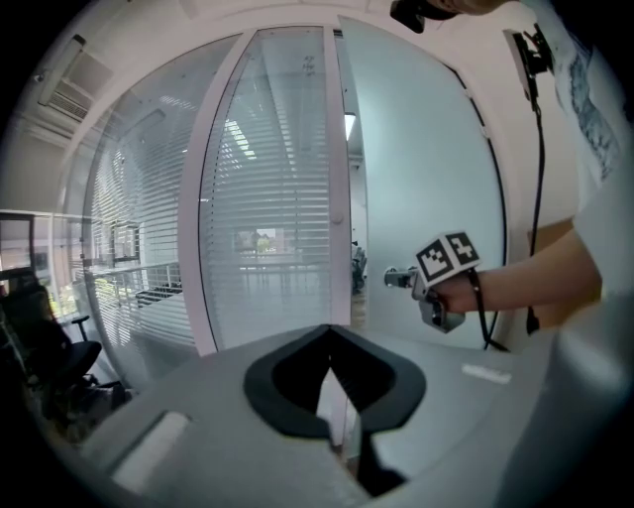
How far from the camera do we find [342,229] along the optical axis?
0.378 meters

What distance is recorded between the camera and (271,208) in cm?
37.2

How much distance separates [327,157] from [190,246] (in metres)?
0.457

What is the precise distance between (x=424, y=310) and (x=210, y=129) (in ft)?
2.423

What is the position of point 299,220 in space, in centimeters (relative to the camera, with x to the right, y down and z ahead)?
(-5.7, -7.9, 37.8)

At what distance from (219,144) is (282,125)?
7.93 inches

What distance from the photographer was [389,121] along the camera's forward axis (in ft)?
1.269

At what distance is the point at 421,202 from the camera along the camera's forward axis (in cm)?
40.5

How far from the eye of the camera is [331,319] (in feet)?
1.296

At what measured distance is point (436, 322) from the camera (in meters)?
0.217

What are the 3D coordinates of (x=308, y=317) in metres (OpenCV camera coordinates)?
(-0.037, 0.183, 0.396)

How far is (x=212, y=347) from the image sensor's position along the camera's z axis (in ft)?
1.184

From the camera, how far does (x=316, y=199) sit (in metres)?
0.377

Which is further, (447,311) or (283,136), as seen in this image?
(283,136)

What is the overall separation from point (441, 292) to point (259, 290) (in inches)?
16.41

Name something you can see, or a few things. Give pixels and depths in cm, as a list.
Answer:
- door handle [400,278]: 28.2 cm

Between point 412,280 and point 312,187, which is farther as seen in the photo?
point 312,187
